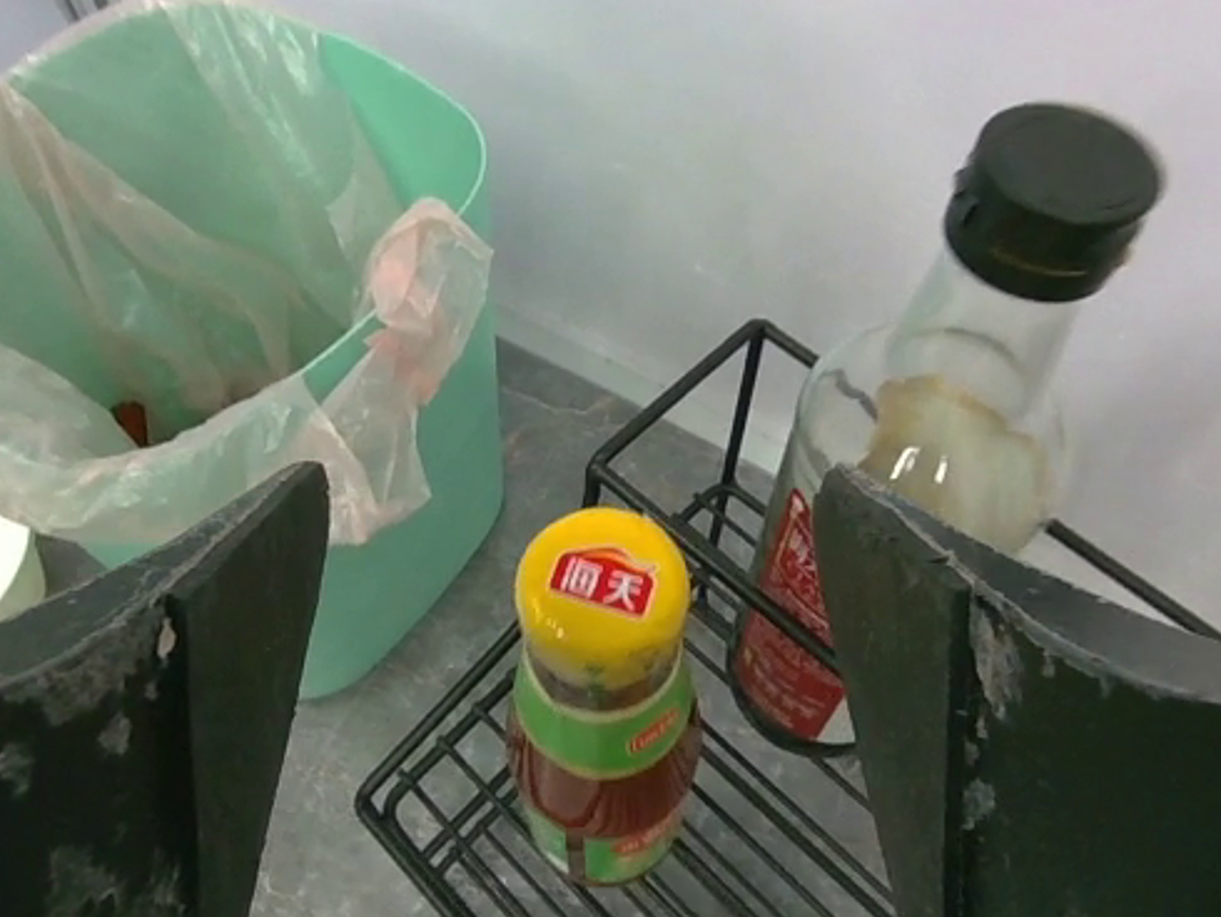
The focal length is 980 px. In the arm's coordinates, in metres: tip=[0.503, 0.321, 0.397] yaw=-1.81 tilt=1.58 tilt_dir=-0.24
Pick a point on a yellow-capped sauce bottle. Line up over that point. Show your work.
Yellow-capped sauce bottle: at (604, 731)
Spot straight below the gripper: (568, 611)
Offset right in the picture ≈ 0.007 m
Offset up in the picture ≈ -0.009 m
Picture right, in the arm's axes = (cos(yaw), sin(yaw)) = (cos(-1.81), sin(-1.81)) = (-0.237, -0.972)
Picture up, in the arm's axes = (-sin(yaw), cos(yaw)) = (0.972, -0.237)
Move = offset right × picture right + offset up × picture up = 0.007 × (-0.237, -0.972) + (-0.009) × (0.972, -0.237) = (-0.010, -0.005) m
Target = tip + move = (0.503, 0.321) + (-0.010, -0.005) = (0.493, 0.316) m
Distance to move = √((-0.010)² + (-0.005)²) = 0.011 m
Lined up before moving (within 0.02 m)? 0.011 < 0.02, so yes
